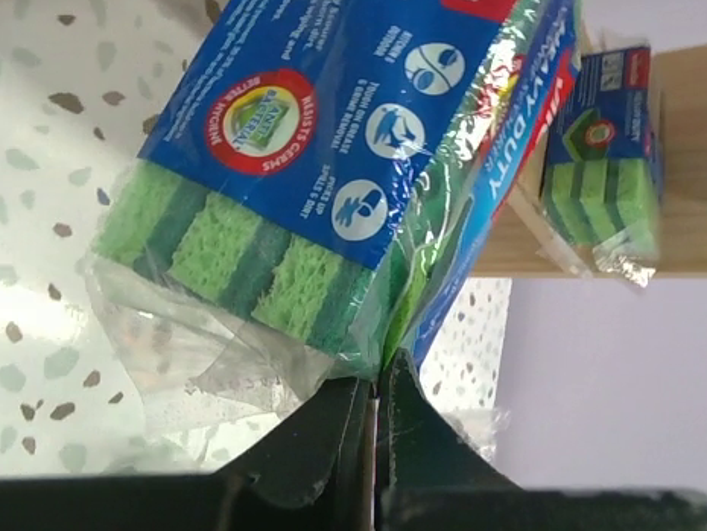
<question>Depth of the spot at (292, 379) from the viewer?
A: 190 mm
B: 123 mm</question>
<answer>B: 123 mm</answer>
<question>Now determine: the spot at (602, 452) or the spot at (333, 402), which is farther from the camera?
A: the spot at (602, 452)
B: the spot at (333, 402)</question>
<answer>A: the spot at (602, 452)</answer>
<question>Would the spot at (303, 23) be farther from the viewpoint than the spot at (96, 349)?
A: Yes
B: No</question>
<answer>B: No</answer>
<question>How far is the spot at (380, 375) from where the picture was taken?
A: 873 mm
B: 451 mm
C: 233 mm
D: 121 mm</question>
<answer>D: 121 mm</answer>
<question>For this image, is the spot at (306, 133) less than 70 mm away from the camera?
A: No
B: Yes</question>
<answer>A: No</answer>
